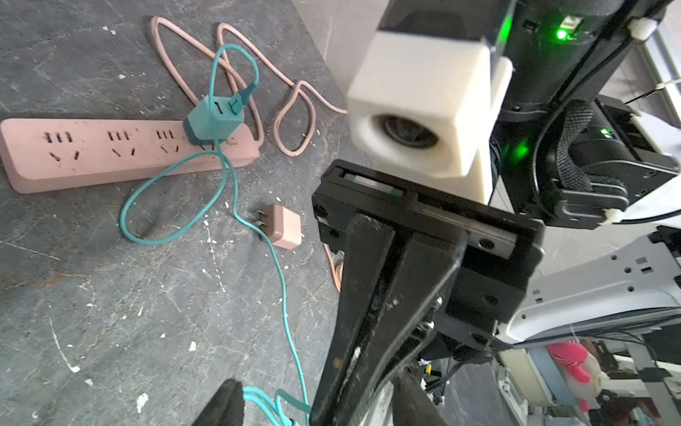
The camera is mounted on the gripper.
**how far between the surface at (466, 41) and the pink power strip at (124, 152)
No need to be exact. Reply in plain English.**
Measured in 3D, the distance from the surface at (466, 41) to the pink power strip at (124, 152) is 276 mm.

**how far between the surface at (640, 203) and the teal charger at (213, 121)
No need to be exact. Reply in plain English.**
Measured in 3D, the distance from the surface at (640, 203) to the teal charger at (213, 121) is 332 mm.

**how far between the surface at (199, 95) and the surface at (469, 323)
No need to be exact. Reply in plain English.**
Measured in 3D, the distance from the surface at (199, 95) to the surface at (469, 323) is 374 mm.

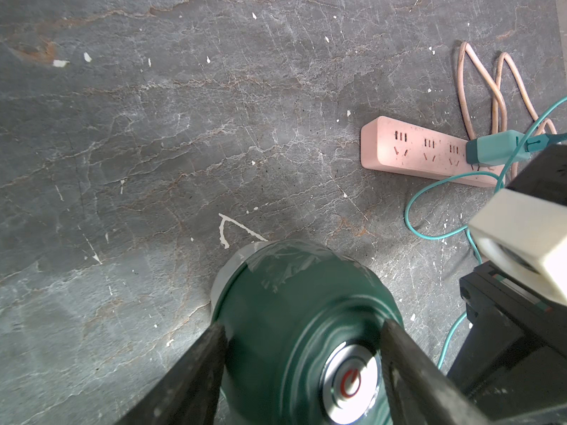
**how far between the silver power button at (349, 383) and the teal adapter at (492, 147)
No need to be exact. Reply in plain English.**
Measured in 3D, the distance from the silver power button at (349, 383) to the teal adapter at (492, 147) is 277 mm.

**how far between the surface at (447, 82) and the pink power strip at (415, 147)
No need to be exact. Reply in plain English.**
Measured in 3D, the distance from the surface at (447, 82) to the pink power strip at (415, 147) is 148 mm.

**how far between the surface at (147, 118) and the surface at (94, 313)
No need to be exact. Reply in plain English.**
Measured in 3D, the distance from the surface at (147, 118) to the surface at (94, 313) is 119 mm.

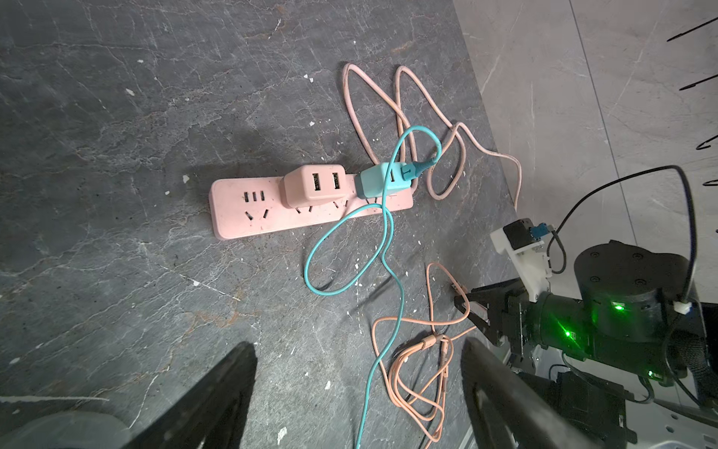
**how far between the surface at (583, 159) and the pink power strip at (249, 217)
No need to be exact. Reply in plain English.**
Measured in 3D, the distance from the surface at (583, 159) to the pink power strip at (249, 217) is 674 mm.

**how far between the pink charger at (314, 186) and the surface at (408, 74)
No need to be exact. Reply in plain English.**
Measured in 3D, the distance from the pink charger at (314, 186) to the surface at (408, 74) is 319 mm.

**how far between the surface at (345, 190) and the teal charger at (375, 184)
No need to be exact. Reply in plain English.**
Measured in 3D, the distance from the surface at (345, 190) to the teal charger at (375, 184) is 51 mm.

